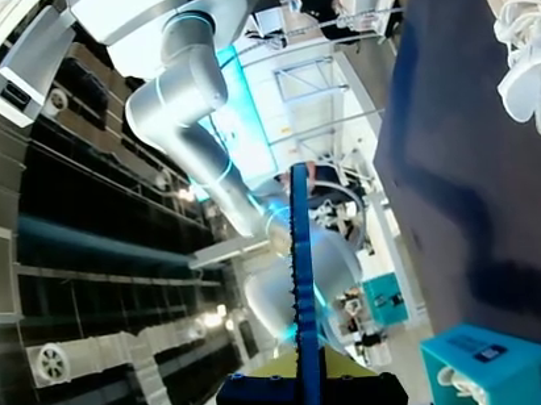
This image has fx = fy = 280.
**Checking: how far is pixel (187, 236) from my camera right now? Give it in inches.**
260.3 inches from the camera.

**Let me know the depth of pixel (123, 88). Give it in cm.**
Estimated at 498.4 centimetres.

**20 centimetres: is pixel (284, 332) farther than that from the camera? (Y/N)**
Y

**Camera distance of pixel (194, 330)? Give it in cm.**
557.9 centimetres.

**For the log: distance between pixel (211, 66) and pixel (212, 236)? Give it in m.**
It's about 7.083 metres.

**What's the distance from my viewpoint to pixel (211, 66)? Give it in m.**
I'd estimate 0.441 metres.

